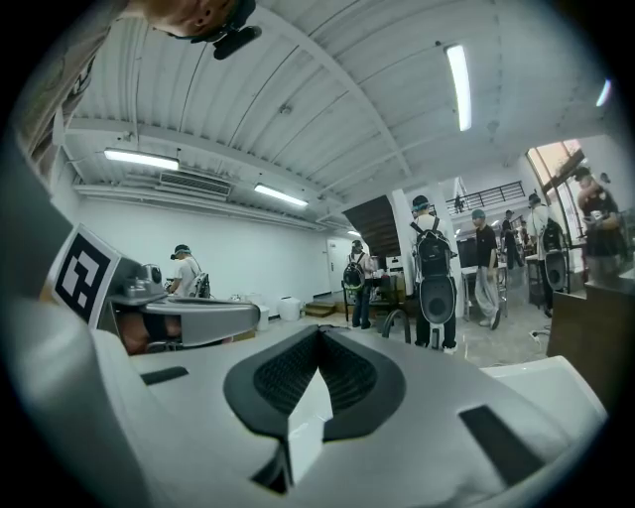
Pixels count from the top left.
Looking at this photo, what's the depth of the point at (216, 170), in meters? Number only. 2.102
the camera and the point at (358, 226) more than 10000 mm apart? no
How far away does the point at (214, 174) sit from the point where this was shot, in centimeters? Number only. 211.9
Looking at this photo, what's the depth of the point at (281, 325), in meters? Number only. 2.944
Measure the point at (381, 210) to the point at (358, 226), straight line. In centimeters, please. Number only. 85.3
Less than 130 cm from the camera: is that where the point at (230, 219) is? no
